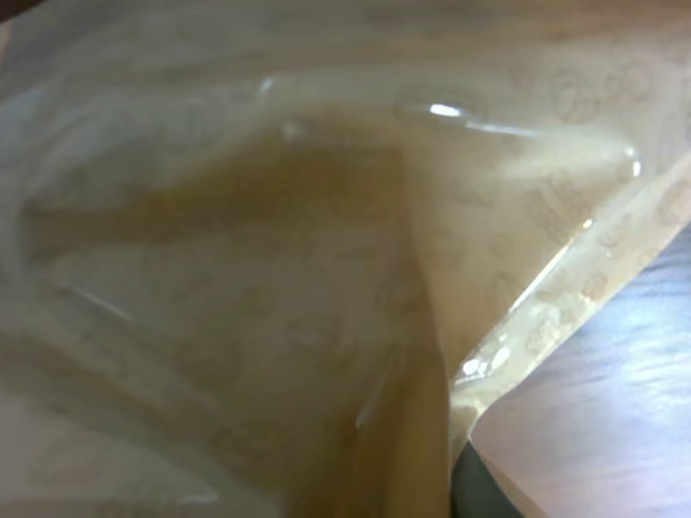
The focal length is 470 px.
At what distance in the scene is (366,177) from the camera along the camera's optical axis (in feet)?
0.493

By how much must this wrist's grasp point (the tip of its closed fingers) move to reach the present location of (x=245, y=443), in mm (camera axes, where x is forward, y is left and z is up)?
(79, 38, -34)

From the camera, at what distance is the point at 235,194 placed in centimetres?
15.9

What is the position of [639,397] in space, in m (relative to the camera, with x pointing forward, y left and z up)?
(0.173, -0.111, -0.052)

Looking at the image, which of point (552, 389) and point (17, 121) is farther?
point (552, 389)

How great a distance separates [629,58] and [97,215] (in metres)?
0.177

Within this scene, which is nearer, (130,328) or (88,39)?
(88,39)

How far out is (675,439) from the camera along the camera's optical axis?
0.179m

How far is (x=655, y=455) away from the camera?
18.3cm

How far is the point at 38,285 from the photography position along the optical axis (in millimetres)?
178

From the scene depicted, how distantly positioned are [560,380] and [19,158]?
20.8 cm

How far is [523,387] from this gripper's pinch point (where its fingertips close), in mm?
106

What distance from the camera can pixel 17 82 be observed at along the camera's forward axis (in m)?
0.149

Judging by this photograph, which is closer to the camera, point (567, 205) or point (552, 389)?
point (567, 205)

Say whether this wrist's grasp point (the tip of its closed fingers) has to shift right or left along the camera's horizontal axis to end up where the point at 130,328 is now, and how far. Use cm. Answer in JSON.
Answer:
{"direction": "left", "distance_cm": 8.1}

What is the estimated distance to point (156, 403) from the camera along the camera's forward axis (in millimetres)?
173

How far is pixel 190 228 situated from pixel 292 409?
74 mm

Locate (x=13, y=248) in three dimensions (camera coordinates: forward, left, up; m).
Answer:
(0.174, 0.123, 0.004)

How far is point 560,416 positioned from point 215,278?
14.2 cm

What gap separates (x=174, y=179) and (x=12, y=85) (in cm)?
5.7

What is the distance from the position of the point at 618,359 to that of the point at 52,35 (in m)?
0.216

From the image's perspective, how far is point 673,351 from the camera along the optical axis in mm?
163

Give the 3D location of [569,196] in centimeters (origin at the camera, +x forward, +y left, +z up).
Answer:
(14.4, -7.0, 2.0)

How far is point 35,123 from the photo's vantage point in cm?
15.4

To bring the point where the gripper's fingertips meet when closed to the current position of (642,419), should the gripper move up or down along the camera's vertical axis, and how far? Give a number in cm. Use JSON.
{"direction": "down", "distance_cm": 2.7}
